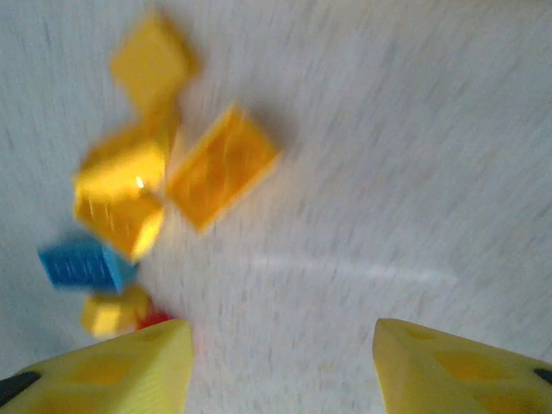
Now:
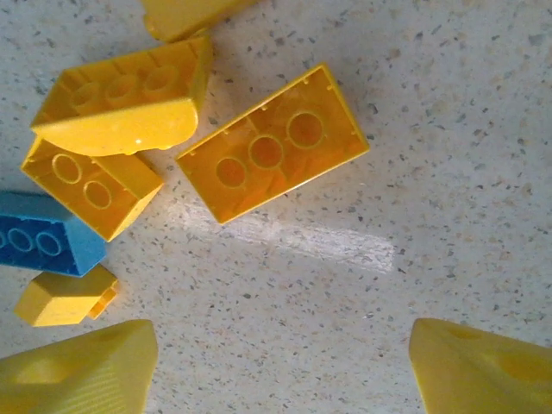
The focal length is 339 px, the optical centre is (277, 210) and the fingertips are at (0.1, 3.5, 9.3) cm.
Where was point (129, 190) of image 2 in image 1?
[136, 218]
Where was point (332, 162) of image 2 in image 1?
[259, 172]
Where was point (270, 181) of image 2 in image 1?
[223, 194]
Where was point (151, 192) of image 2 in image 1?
[156, 219]
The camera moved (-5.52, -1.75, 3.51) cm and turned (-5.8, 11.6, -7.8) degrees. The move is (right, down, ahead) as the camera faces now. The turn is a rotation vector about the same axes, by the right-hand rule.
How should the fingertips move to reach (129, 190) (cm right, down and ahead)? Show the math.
Same point in image 1: (136, 218)
Lens distortion: small
Corrected for the turn = (136, 218) rotated by (5.8, -11.6, 7.8) degrees = (48, 156)
Shift in x = 48 − 129 = -81 px
Pixels from centre = 48 − 277 = -229 px
Depth = (focal length × move right − pixels from centre × move ahead) / shift = (339 × (-5.52) − (-229) × 3.51) / (-81) = (-1871.28 − (-803.79)) / (-81) = -1067.49 / (-81) = 13.2 cm
Right of the camera = (x − centre x) × depth / focal length = (129 − 277) × 13.2 / 339 = -5.8 cm
Down from the camera = (y − centre y) × depth / focal length = (190 − 210) × 13.2 / 339 = -0.8 cm
Offset = (right, down, depth) − fingertips = (-5.8, -0.8, 13.2) − (0.1, 3.5, 9.3) = (-5.9, -4.3, 3.9) cm
If I closed now, would that point be between the fingertips? no
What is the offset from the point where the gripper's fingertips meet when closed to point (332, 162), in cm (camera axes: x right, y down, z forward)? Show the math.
Same point in image 1: (259, 172)
Lens distortion: small
Corrected for the turn = (259, 172) rotated by (5.8, -11.6, 7.8) degrees = (196, 128)
Shift in x = 196 − 332 = -136 px
Pixels from centre = 196 − 277 = -81 px
Depth = (focal length × move right − pixels from centre × move ahead) / shift = (339 × (-5.52) − (-81) × 3.51) / (-136) = (-1871.28 − (-284.31)) / (-136) = -1586.97 / (-136) = 11.7 cm
Right of the camera = (x − centre x) × depth / focal length = (332 − 277) × 11.7 / 339 = 1.9 cm
Down from the camera = (y − centre y) × depth / focal length = (162 − 210) × 11.7 / 339 = -1.7 cm
Offset = (right, down, depth) − fingertips = (1.9, -1.7, 11.7) − (0.1, 3.5, 9.3) = (1.8, -5.2, 2.4) cm
If I closed now, would that point be between the fingertips? no
